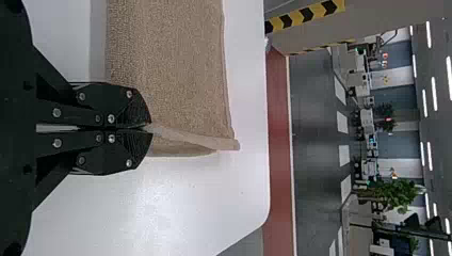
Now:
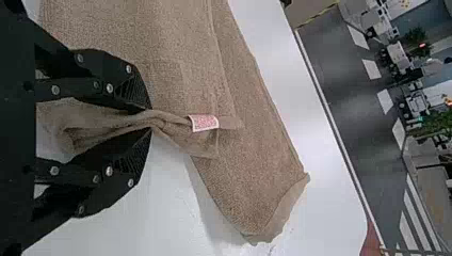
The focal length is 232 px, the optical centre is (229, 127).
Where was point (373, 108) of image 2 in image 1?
[332, 158]
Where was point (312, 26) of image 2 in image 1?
[304, 63]
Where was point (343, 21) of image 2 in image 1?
[332, 72]
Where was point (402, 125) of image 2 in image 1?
[351, 182]
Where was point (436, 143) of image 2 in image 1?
[373, 209]
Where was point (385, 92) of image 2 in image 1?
[346, 148]
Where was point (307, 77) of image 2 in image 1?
[261, 47]
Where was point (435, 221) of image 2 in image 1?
out of view
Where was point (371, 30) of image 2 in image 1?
[352, 90]
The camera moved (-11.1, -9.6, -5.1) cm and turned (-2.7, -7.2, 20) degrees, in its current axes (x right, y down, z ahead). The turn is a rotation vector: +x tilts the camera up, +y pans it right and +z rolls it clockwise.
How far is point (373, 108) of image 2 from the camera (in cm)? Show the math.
Same point in image 1: (332, 158)
Lens distortion: small
Corrected for the turn = (332, 158) rotated by (2.7, 7.2, -20) degrees = (371, 104)
Disparity in y = 104 - 108 = -4 px, too small to triangulate
Depth ≈ 504.4 cm
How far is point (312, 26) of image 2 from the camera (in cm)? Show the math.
Same point in image 1: (304, 63)
Lens distortion: small
Corrected for the turn = (304, 63) rotated by (2.7, 7.2, -20) degrees = (308, 20)
Disparity in y = 20 - 26 = -6 px, too small to triangulate
Depth ≈ 369.7 cm
